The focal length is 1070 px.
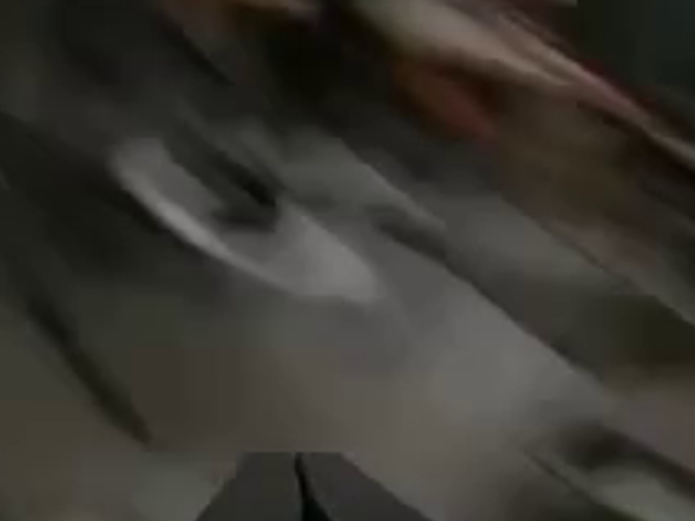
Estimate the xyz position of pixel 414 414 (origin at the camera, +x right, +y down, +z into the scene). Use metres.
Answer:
(0.184, 0.444, 3.106)

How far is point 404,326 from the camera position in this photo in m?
3.705

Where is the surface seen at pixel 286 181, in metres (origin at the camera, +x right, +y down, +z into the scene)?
(-0.123, -0.152, 2.100)

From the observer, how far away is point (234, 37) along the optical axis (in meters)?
2.705

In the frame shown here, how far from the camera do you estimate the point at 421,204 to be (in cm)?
340.3

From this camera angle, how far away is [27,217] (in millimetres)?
2719

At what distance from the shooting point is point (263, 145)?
81.74 inches

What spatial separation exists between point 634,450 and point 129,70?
156.6 centimetres

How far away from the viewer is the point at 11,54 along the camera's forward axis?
2.615m

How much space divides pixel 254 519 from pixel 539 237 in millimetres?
4052

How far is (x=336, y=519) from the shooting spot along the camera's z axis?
8.7 centimetres

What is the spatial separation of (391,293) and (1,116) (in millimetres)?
1477

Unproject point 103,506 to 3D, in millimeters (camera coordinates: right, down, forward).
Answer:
(-486, 490, 2064)

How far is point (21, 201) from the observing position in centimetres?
270.9

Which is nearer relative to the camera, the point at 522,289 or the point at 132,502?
the point at 132,502

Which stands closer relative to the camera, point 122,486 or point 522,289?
point 122,486

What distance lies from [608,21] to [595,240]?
815 mm

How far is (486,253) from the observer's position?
4.056 metres

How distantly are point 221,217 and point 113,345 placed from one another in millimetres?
919

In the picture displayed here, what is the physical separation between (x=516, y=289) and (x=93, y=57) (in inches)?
77.22
